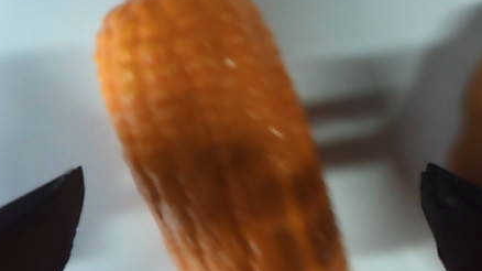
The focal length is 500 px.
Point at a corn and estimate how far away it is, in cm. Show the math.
Pixel: (226, 170)
Edges: (144, 197), (310, 135)
Size in pixels = sqrt((310 - 144)^2 + (197 - 135)^2) = 177 px
Physical size ≈ 4.2 cm
Distance from the camera = focal length * physical size / size in pixels = 500 * 4.2 / 177 = 11.9 cm
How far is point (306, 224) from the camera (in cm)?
11.4
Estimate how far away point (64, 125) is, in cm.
16.7
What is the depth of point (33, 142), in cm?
16.6
